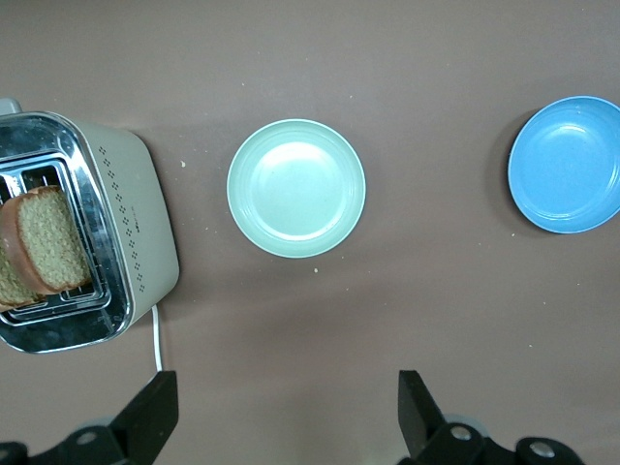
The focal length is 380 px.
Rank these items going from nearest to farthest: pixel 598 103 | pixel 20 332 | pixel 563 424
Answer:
pixel 20 332 < pixel 598 103 < pixel 563 424

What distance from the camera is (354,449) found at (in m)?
0.64

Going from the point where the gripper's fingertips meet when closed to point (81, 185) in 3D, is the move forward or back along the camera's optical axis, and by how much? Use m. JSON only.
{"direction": "forward", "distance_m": 0.214}

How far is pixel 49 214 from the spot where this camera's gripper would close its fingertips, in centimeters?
33.8

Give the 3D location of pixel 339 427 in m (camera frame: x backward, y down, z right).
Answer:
(-0.631, 0.323, 0.045)

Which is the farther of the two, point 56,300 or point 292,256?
point 292,256

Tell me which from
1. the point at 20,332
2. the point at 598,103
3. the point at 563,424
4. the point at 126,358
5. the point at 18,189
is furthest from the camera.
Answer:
the point at 563,424

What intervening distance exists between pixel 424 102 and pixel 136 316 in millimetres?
480

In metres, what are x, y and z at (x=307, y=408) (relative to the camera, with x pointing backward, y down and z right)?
(-0.624, 0.286, -0.009)

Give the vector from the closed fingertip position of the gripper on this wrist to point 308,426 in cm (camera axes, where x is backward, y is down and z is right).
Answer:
(-46.5, 25.8, 0.3)

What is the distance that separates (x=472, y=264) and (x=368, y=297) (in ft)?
0.56

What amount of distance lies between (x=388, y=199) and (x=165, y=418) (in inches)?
18.87

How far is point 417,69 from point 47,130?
0.47 meters

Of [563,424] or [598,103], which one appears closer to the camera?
[598,103]

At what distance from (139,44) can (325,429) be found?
66.3 cm

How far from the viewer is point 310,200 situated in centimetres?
56.0

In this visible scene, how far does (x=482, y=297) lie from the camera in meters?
0.60

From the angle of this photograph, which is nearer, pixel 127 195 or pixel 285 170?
pixel 127 195

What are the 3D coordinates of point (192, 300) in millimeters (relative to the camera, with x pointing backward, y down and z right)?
(-588, 101, -189)

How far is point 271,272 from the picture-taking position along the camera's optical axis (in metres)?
0.58

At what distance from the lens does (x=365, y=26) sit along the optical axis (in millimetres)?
527

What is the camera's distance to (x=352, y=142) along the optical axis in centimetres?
55.4

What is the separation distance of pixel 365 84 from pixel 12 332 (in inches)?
20.95

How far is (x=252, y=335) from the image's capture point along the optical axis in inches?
23.62

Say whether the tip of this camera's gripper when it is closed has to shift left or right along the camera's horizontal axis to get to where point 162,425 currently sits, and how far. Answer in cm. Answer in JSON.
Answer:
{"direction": "left", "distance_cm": 4.4}

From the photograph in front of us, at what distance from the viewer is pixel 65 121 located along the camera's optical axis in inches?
14.67

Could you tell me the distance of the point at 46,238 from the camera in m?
0.37
